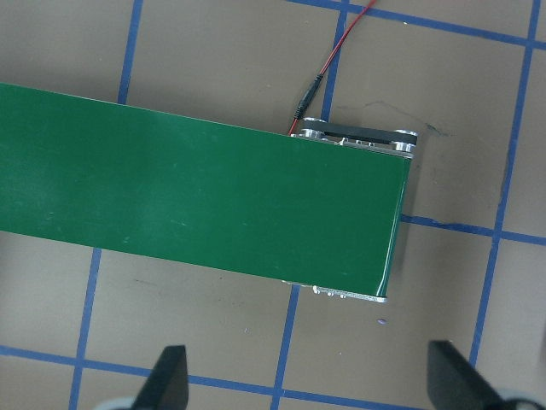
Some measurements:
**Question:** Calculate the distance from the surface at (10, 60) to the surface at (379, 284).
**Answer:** About 49.3 cm

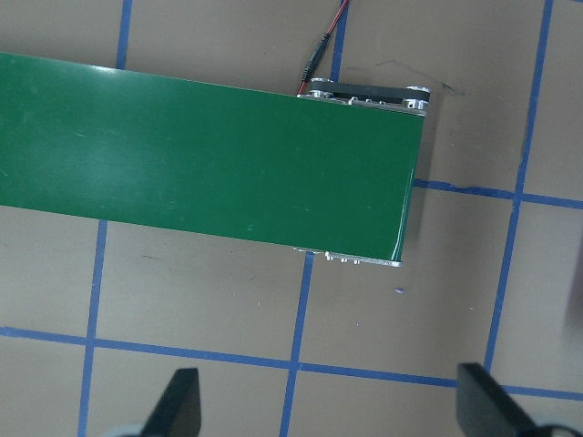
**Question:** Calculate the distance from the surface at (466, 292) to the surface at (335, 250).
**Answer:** About 19.7 cm

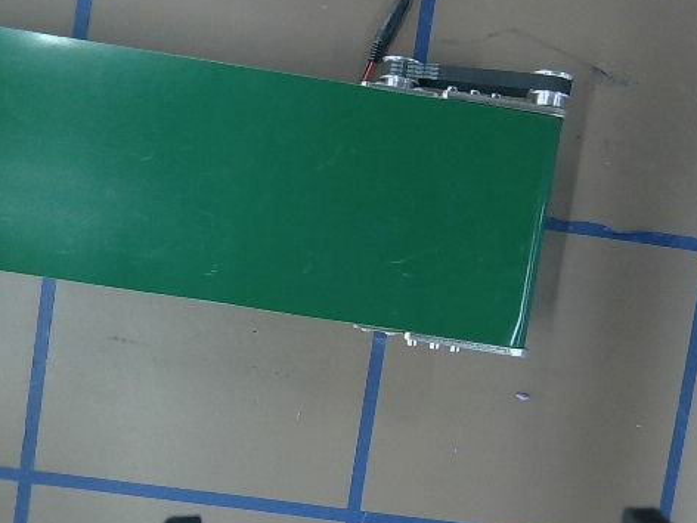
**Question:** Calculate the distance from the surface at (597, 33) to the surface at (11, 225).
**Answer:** About 42.3 cm

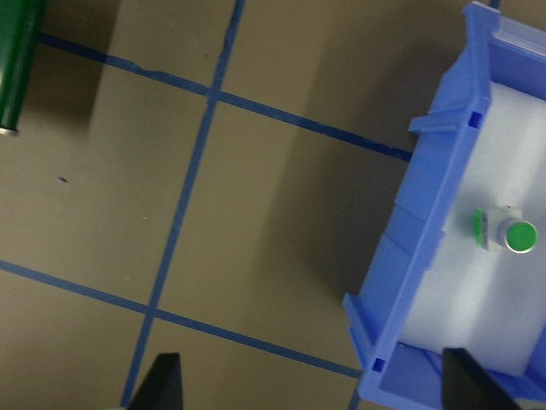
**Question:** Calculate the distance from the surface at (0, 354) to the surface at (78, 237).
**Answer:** About 16.4 cm

